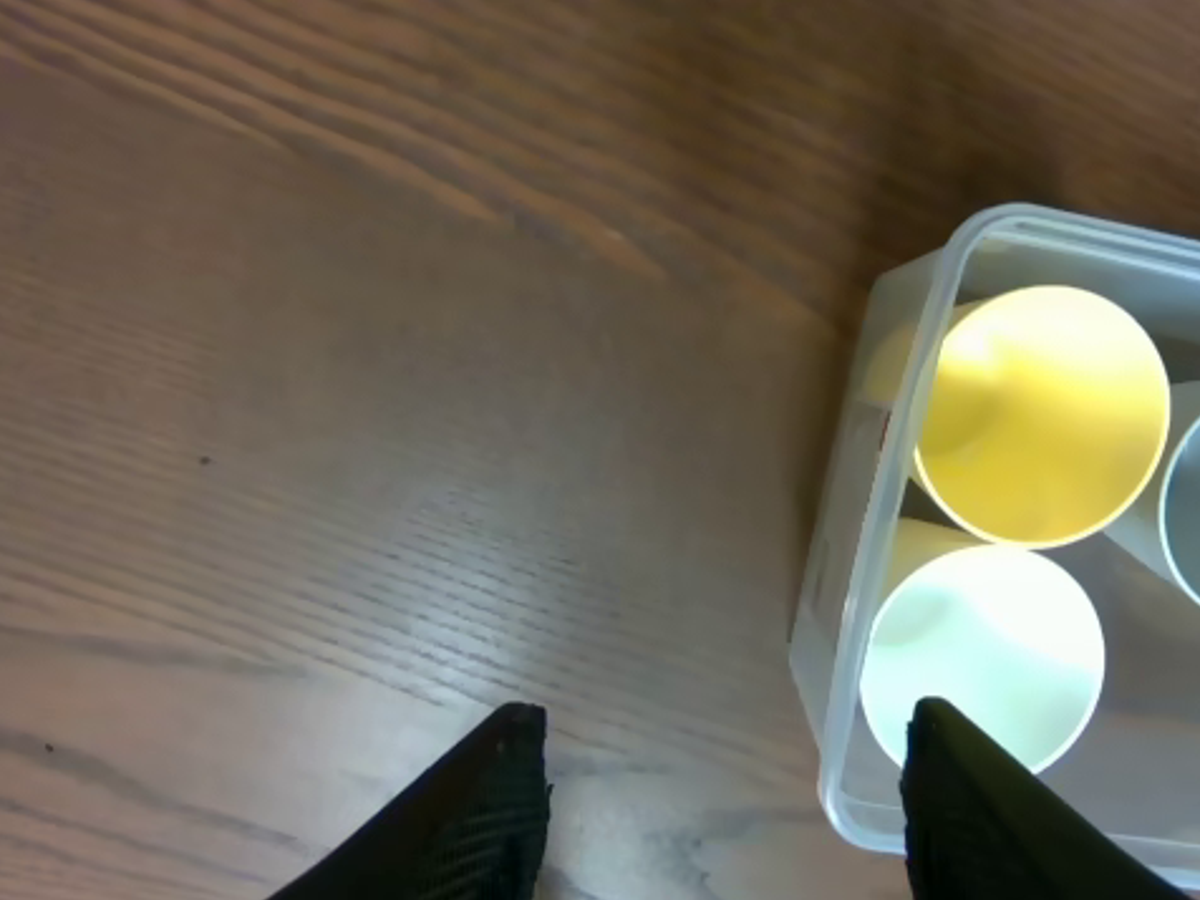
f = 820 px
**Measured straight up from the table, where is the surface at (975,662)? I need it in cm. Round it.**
8 centimetres

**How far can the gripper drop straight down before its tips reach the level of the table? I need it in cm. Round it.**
22 centimetres

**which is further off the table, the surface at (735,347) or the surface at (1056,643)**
the surface at (1056,643)

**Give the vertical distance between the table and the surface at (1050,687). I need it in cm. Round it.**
8 centimetres

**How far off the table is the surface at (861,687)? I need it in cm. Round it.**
9 centimetres

